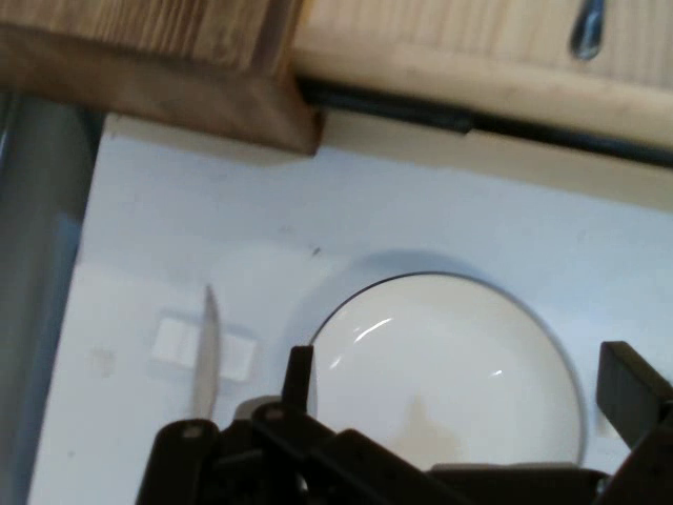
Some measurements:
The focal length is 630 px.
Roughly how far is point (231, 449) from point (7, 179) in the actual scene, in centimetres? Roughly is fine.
Roughly 76 cm.
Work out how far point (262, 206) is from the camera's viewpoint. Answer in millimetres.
483 mm from the camera.
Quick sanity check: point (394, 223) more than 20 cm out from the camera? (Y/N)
Y
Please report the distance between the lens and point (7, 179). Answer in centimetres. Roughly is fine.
Somewhere near 77 cm.
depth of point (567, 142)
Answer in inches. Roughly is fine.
About 15 in from the camera.
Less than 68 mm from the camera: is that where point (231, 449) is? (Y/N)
N
